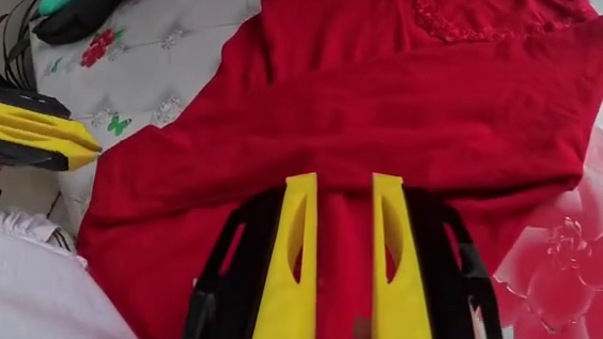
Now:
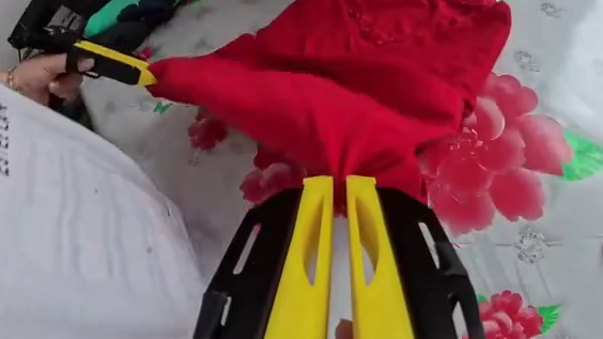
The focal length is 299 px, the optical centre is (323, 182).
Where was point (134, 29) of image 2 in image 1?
[93, 6]
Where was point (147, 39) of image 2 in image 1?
[108, 18]
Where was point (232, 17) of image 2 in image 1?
out of view
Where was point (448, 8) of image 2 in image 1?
[539, 5]
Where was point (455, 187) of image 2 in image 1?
[548, 309]
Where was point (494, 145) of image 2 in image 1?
[599, 245]
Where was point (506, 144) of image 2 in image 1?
out of view
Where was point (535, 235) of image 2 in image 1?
out of view
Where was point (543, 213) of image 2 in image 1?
out of view
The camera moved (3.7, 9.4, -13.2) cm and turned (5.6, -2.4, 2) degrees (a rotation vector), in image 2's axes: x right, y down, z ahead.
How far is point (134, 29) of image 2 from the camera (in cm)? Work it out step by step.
In image 1: (93, 6)
Lens distortion: too large to triangulate
Estimated depth ~ 53.8 cm
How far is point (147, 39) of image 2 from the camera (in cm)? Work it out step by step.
In image 1: (108, 18)
Lens distortion: too large to triangulate
Estimated depth ~ 57.5 cm
